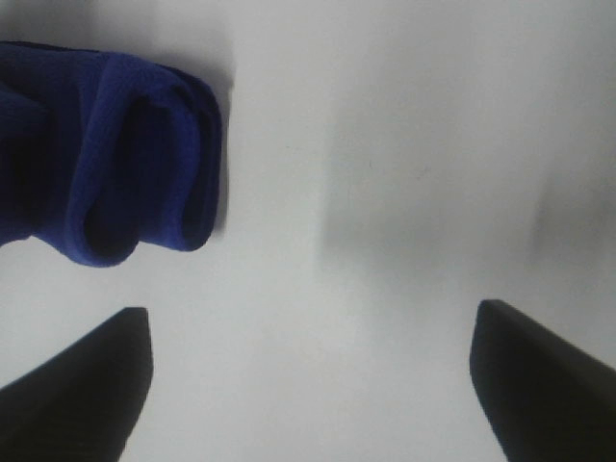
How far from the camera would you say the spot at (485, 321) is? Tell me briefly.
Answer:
Roughly 112 millimeters.
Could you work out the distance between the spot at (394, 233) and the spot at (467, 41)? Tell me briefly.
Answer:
About 68 millimeters.
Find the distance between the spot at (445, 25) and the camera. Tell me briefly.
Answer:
It's about 158 millimeters away.
